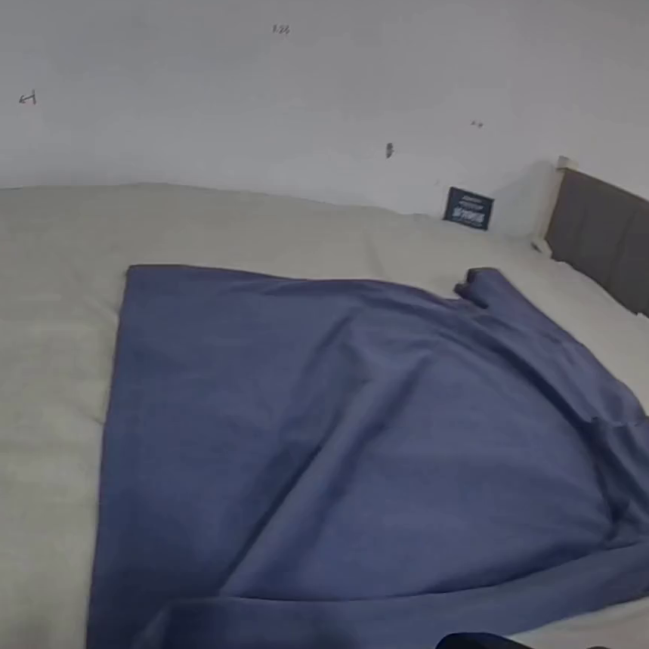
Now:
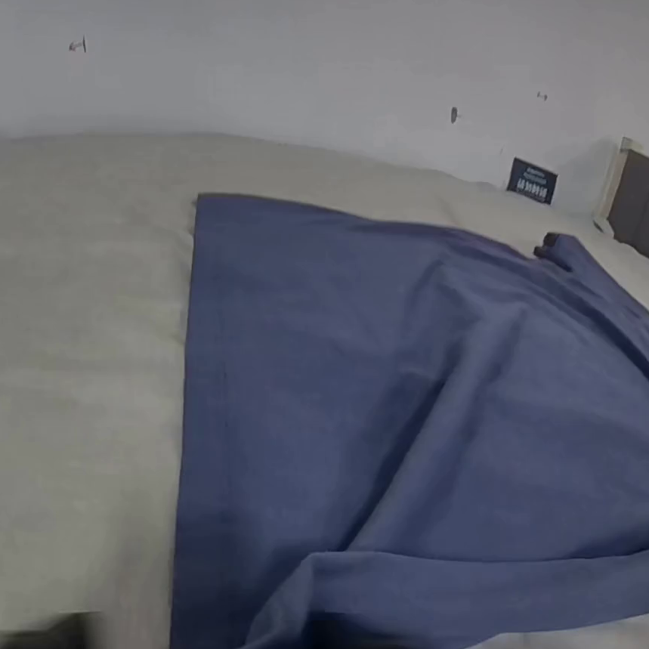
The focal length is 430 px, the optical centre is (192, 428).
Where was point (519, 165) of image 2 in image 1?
[455, 193]
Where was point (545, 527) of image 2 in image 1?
[415, 567]
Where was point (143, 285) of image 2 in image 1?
[72, 368]
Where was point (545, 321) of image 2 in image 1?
[449, 366]
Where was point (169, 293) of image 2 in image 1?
[94, 375]
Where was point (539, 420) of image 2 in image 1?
[422, 469]
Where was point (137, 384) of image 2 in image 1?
[64, 464]
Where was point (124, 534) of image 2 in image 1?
[51, 588]
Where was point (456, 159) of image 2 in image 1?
[392, 193]
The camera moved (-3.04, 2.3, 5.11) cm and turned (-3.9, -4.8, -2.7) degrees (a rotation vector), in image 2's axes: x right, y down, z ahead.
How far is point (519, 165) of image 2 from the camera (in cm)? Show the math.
Match in image 1: (455, 193)
Lens distortion: too large to triangulate
Depth ≈ 83.2 cm
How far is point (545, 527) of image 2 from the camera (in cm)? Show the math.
Match in image 1: (415, 567)
Lens distortion: too large to triangulate
Depth ≈ 16.2 cm
